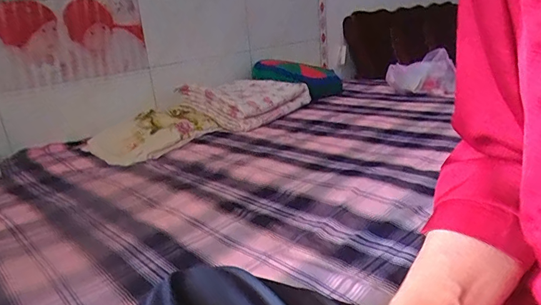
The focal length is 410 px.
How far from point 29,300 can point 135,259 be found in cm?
17.2

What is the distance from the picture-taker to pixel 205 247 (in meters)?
0.77

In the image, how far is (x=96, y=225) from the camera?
0.90m

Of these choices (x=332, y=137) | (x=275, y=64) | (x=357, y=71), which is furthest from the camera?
(x=357, y=71)

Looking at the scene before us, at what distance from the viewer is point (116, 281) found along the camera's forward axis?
692 mm

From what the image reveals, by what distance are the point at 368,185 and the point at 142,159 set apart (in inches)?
29.58

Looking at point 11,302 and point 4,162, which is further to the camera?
point 4,162

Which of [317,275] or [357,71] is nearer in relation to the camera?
[317,275]

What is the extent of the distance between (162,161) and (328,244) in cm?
69.8

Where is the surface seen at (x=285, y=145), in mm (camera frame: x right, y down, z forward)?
(49, -23, 1302)

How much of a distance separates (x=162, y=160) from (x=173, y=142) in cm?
16.0

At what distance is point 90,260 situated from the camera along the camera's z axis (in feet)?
2.49

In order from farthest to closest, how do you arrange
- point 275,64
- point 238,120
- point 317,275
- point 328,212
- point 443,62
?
point 275,64, point 443,62, point 238,120, point 328,212, point 317,275

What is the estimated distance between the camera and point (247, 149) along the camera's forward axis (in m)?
1.30

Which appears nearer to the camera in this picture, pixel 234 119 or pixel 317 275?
pixel 317 275

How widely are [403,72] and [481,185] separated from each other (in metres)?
1.51

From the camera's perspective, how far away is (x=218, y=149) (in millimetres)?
1289

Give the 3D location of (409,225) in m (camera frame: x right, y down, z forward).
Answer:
(0.255, 0.133, 0.747)

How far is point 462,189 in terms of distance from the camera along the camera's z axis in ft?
1.10

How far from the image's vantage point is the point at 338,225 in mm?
779

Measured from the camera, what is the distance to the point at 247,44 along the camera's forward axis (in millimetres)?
1982

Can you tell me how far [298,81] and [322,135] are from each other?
476 millimetres

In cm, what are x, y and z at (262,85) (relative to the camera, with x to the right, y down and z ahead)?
(-3.6, -28.2, 172.5)
